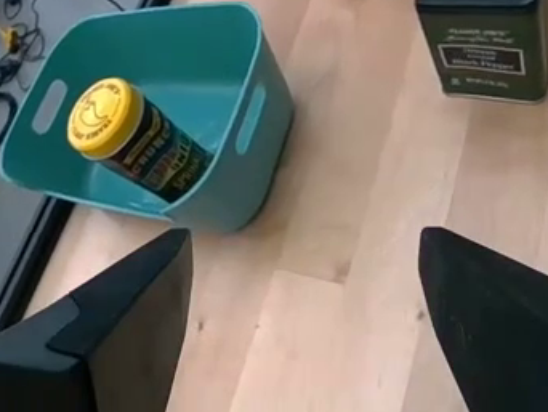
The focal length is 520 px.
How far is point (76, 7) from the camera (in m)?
2.352
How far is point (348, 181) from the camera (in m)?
0.328
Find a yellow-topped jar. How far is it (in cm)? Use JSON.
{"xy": [122, 132], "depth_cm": 29.1}
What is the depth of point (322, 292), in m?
0.304
